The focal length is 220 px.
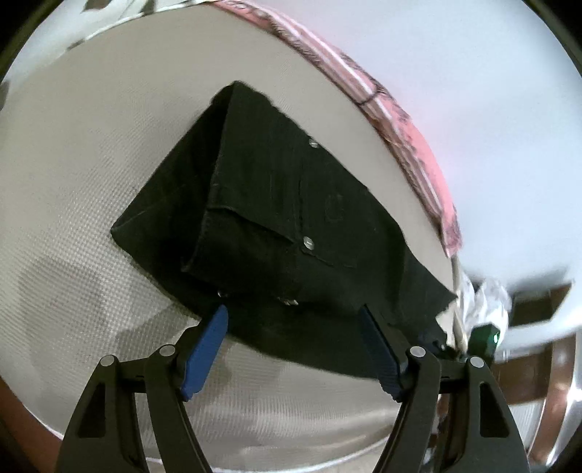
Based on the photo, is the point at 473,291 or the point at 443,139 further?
the point at 473,291

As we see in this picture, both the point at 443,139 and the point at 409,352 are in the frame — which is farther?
the point at 443,139

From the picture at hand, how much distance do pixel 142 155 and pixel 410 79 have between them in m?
0.64

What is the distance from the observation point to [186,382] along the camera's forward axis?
0.06 meters

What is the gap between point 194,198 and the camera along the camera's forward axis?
0.17m

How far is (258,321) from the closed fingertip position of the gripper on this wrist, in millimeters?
78

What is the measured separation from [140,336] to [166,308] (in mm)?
32

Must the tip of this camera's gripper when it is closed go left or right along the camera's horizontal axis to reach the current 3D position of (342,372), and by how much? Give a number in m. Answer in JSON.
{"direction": "right", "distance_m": 0.067}

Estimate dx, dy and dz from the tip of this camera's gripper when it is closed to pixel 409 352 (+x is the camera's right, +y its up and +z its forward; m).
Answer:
(0.046, -0.007, -0.058)

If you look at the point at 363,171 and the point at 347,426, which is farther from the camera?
the point at 363,171

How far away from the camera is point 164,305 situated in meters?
0.15

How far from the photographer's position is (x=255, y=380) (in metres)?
0.18

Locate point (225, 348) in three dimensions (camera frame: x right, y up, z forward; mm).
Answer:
(-57, -87, 173)

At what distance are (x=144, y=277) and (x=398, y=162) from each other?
1.851ft

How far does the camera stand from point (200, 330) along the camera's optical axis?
85 millimetres

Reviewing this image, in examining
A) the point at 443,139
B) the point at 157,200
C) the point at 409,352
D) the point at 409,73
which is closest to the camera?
the point at 409,352

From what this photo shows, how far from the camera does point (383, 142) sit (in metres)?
0.45

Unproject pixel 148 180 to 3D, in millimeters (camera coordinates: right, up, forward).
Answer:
(-115, 53, 149)

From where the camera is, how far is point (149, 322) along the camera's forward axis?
13.7 centimetres

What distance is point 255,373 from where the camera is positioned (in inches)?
7.29

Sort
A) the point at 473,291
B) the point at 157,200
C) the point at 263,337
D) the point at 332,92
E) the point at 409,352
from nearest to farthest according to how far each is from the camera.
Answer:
the point at 409,352 < the point at 157,200 < the point at 263,337 < the point at 332,92 < the point at 473,291

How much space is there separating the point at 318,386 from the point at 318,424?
2.47 inches

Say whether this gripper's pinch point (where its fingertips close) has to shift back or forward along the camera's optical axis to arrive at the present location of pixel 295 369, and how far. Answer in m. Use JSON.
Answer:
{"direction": "forward", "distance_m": 0.084}

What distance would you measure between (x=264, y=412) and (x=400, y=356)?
18.1 cm

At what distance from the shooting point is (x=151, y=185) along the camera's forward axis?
14.9cm

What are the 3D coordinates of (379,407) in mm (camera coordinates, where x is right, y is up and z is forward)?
(161, -298, 314)
